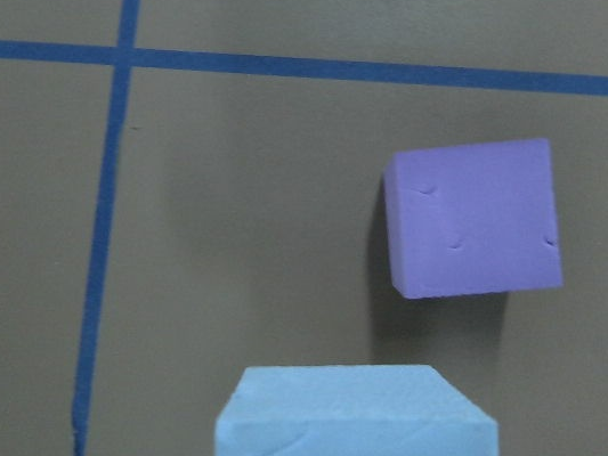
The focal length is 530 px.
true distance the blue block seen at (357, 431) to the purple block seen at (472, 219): 0.120 metres
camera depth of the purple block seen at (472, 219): 0.209 metres
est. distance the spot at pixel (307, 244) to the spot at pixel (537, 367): 0.131 metres
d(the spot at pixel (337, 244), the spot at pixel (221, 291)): 0.065 metres
